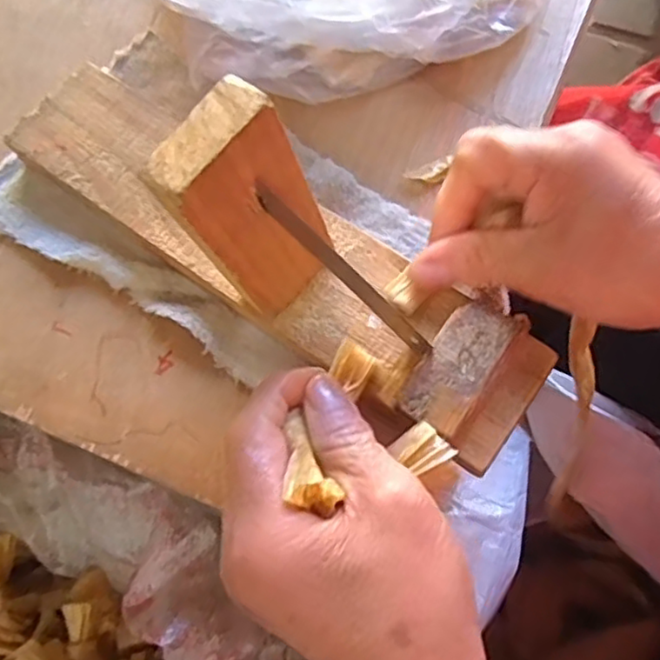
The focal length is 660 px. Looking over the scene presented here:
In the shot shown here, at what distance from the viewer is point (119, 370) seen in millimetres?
311

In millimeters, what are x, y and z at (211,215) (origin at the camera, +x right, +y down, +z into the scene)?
(-36, -36, 208)

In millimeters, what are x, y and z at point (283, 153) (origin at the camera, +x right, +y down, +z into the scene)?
(-14, -57, 215)

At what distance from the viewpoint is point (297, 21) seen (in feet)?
0.99

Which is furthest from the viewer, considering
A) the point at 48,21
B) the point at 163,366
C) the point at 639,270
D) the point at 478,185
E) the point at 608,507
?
the point at 608,507

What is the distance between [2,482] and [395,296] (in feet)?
0.85

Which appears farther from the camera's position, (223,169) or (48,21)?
(48,21)

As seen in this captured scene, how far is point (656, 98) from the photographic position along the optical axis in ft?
2.39

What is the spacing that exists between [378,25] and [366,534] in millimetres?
221

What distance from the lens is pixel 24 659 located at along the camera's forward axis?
37.4 centimetres

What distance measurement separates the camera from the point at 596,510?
456 mm

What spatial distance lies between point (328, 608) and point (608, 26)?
0.95m

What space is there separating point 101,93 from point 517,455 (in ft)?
1.11

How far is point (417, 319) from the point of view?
0.27 m

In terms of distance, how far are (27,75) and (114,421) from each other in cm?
21.3

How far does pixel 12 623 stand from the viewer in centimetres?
41.1

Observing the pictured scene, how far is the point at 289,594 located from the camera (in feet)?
0.65

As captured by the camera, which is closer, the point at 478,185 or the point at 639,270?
the point at 639,270

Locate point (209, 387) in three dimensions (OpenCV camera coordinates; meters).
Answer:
(-0.052, 0.025, 0.300)

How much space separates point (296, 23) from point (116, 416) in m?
0.20

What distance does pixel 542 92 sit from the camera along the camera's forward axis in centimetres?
33.0

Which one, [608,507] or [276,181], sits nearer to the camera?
[276,181]

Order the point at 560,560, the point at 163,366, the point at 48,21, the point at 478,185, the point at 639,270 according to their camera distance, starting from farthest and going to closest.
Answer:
1. the point at 560,560
2. the point at 48,21
3. the point at 163,366
4. the point at 478,185
5. the point at 639,270
